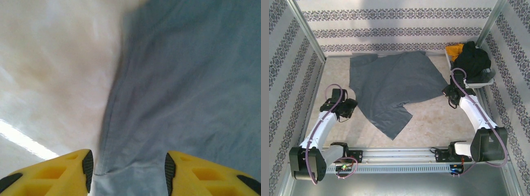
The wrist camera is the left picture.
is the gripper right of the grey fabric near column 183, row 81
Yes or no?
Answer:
No.
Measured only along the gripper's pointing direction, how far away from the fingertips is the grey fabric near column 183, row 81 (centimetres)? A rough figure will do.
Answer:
13
